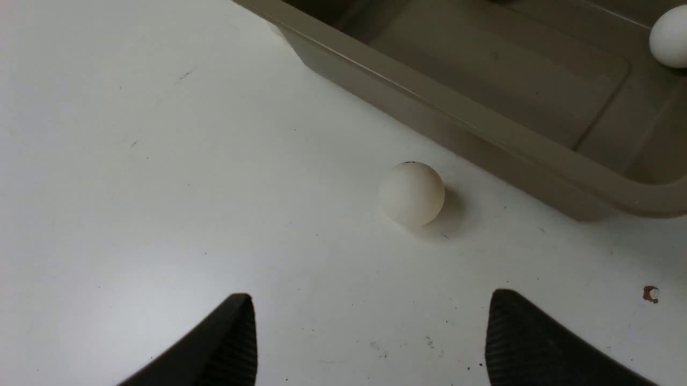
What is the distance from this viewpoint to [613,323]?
0.897ft

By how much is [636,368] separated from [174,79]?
1.229ft

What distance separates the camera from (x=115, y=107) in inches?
15.27

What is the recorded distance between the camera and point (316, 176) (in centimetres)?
33.7

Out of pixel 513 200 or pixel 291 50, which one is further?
pixel 291 50

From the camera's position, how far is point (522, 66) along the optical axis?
355 mm

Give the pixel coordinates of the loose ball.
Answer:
(411, 193)

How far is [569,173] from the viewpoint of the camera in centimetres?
21.8

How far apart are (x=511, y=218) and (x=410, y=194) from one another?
7.2 cm

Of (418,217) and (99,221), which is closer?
(418,217)

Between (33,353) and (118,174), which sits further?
(118,174)

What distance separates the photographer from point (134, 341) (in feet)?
0.98

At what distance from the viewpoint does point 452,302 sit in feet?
0.94

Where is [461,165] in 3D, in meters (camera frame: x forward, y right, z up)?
(0.328, 0.073, 0.024)

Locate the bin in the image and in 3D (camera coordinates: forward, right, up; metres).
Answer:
(482,134), at (0.232, 0.061, 0.032)

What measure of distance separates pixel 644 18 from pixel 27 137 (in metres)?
0.48

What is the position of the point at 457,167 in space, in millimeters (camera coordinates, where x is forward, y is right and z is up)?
(328, 70, 23)

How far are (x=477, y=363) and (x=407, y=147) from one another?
0.489ft

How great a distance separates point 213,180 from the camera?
0.34 meters
